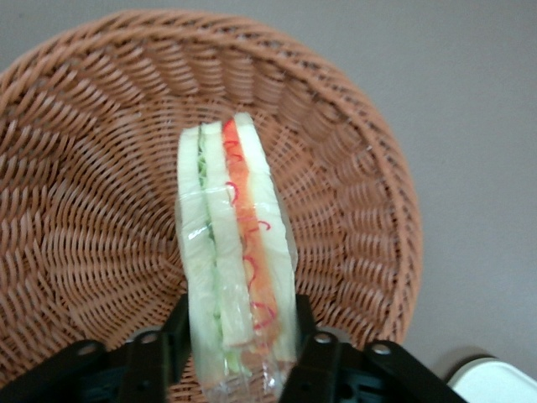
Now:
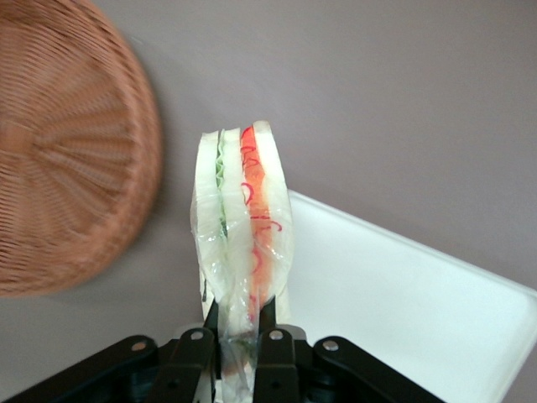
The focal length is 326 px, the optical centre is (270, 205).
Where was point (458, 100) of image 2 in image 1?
out of view
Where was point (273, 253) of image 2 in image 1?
moved
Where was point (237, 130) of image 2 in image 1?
moved
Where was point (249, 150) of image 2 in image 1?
moved
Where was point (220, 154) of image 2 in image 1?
moved
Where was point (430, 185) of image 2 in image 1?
out of view
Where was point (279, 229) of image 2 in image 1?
moved
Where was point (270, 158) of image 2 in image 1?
moved
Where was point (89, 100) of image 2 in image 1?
[298, 213]
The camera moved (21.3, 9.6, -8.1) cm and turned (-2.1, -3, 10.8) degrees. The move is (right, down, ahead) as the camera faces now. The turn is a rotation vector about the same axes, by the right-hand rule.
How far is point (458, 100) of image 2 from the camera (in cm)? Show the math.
Match in image 1: out of view, so can't triangulate
Depth by eye ≈ 35.5 cm
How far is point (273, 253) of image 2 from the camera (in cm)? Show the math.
Match in image 1: it moved, so can't triangulate
Depth by eye ≈ 16.1 cm
